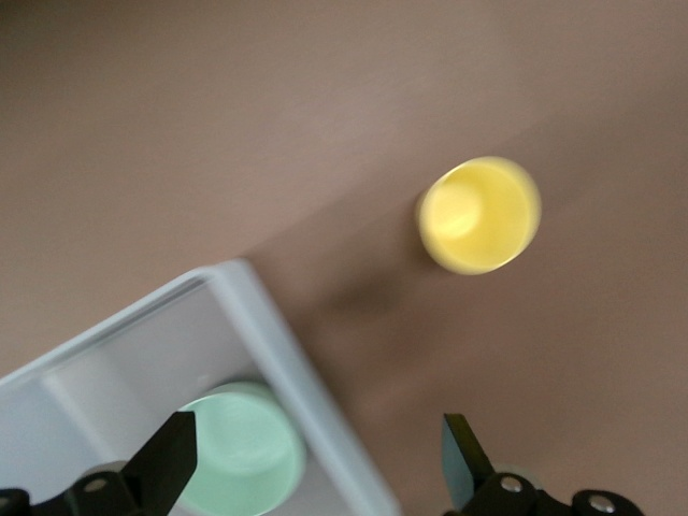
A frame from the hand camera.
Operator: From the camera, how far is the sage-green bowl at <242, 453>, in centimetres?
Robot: About 40.7 cm from the camera.
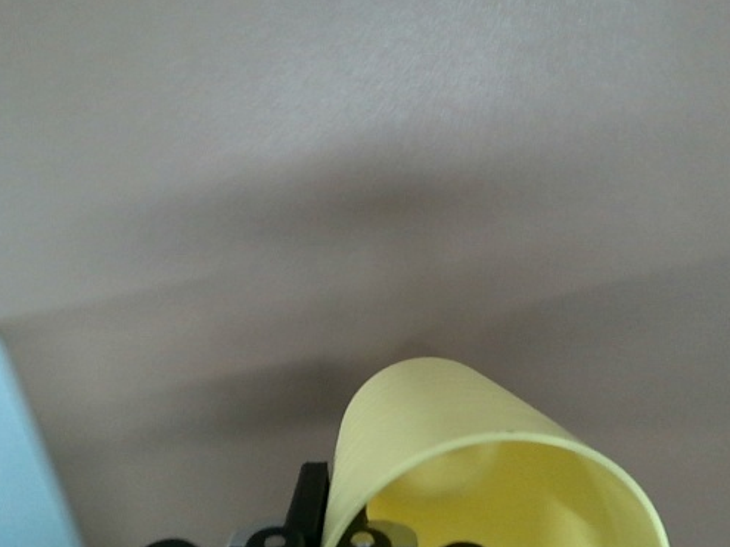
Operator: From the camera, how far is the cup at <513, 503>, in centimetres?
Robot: About 19.2 cm from the camera.
